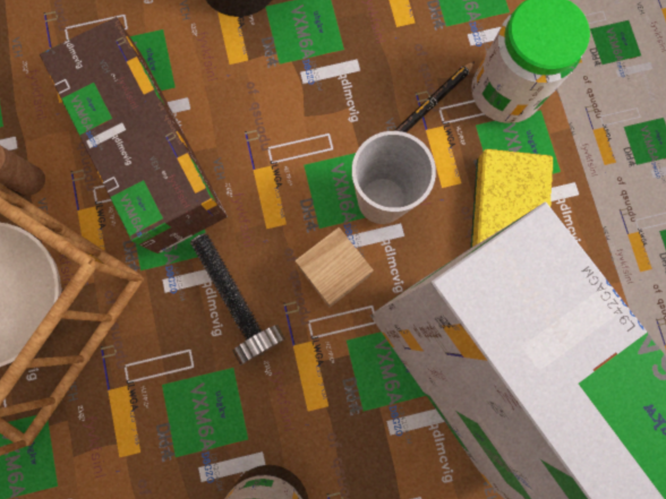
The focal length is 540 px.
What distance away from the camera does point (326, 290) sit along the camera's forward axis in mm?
474

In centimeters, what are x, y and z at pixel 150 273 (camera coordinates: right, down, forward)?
(-18.0, 2.4, 52.5)

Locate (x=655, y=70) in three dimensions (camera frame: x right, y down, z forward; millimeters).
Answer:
(916, -509, 1541)

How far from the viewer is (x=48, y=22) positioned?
1.864 ft

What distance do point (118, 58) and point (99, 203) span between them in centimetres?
14.3

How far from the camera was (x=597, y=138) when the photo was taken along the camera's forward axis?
1.506 m

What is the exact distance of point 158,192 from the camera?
18.28 inches

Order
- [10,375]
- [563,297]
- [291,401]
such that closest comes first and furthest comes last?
[563,297]
[10,375]
[291,401]

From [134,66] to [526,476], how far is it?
449mm

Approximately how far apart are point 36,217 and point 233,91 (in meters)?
0.227

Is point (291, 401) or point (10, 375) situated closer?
point (10, 375)

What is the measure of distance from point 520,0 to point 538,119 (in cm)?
13.4

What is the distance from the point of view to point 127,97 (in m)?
0.478

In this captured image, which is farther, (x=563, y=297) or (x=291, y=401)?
(x=291, y=401)

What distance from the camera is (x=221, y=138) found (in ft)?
1.799

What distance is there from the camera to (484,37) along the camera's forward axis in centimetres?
56.9

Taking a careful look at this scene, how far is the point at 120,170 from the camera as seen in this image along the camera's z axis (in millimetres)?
467

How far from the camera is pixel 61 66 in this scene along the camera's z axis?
0.483 m

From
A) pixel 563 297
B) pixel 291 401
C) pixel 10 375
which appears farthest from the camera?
pixel 291 401

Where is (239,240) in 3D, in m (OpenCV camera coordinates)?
(-0.093, -0.009, 0.531)

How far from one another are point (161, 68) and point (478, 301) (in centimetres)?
47.4

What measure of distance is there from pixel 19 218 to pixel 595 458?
0.416 metres
